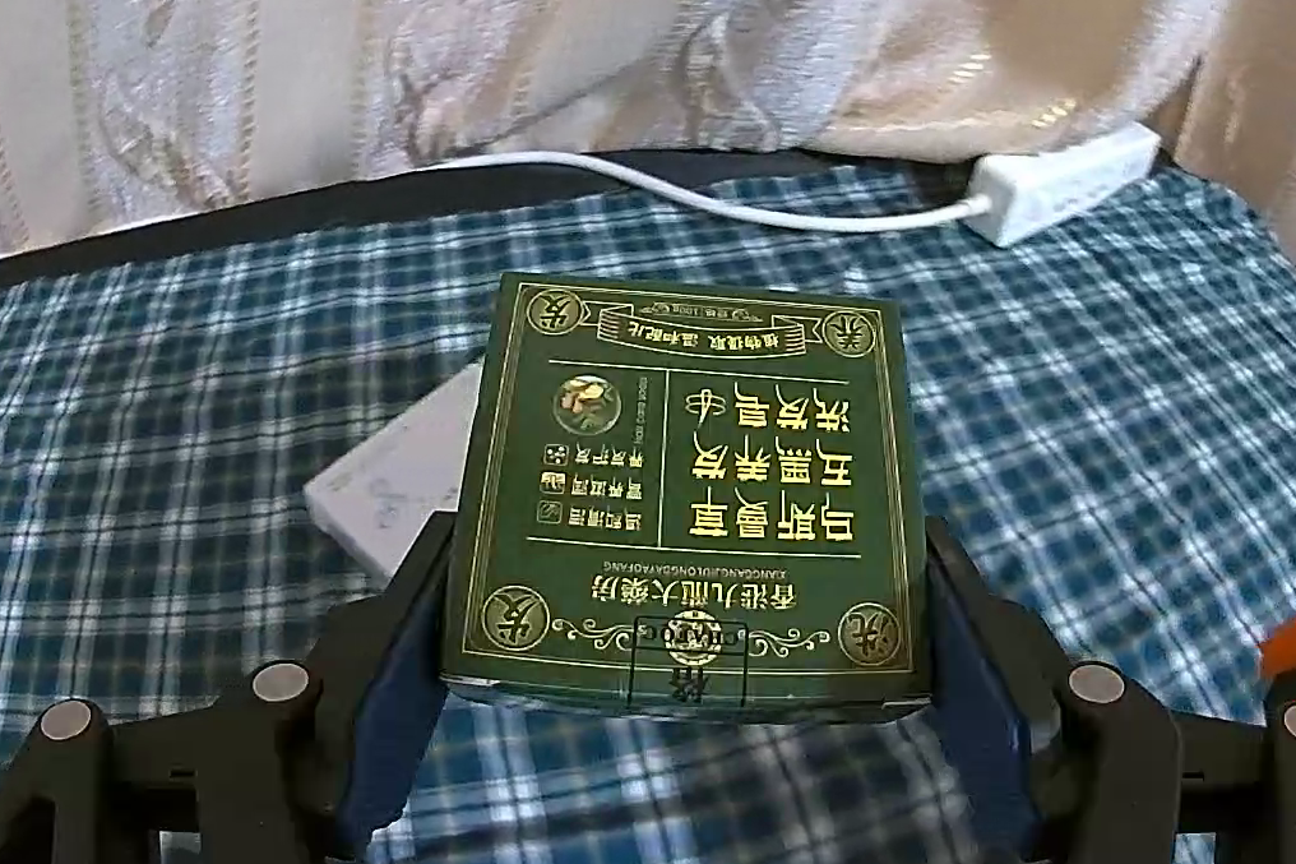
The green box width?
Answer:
~2.5 inches.
